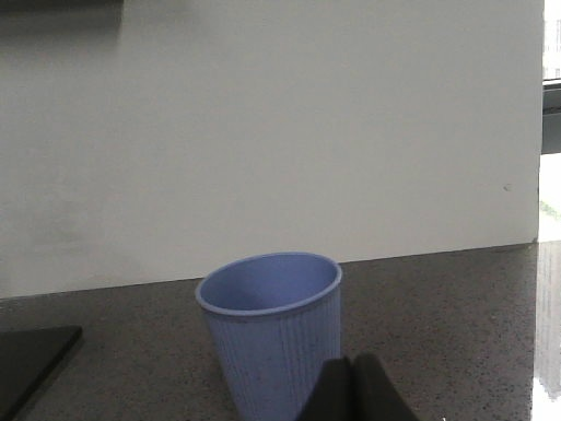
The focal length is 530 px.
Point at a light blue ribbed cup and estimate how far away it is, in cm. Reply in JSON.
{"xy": [254, 292], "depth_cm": 33.5}
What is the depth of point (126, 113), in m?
0.53
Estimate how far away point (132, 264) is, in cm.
58.6
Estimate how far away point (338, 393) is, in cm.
9.5
